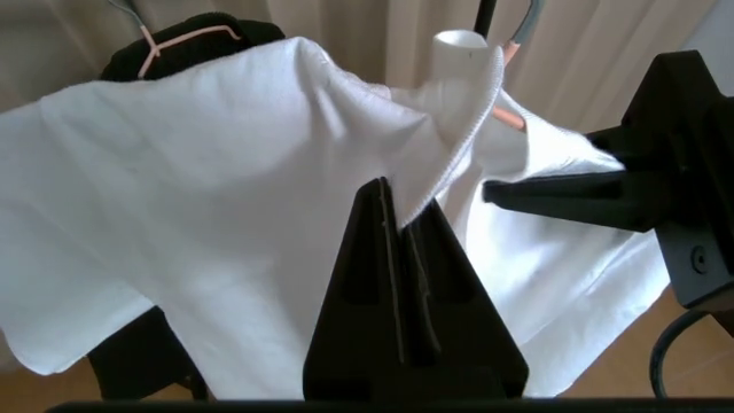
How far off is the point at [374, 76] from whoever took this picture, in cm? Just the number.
77.3
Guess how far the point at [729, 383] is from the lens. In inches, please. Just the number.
40.5
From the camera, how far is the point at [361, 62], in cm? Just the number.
72.9
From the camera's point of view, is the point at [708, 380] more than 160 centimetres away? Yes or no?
no
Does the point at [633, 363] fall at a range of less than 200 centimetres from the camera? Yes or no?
yes
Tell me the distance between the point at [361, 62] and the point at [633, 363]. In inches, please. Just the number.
46.0
